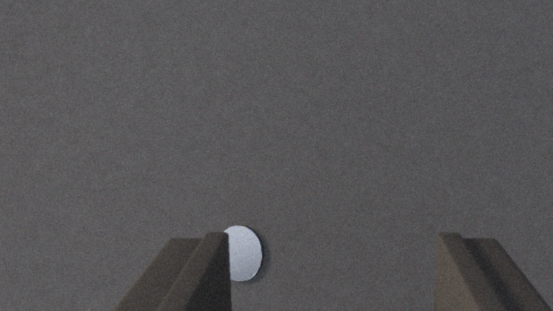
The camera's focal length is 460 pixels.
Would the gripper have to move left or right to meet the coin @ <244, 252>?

left

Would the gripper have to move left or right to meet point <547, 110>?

right

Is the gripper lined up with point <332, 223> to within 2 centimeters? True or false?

true

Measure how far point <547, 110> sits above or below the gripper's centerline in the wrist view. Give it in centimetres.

up 3.2

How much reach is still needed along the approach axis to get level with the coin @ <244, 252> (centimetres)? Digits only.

5.8

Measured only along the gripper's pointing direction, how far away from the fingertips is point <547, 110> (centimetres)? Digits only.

3.5

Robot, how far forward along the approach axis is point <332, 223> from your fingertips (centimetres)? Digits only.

5.1

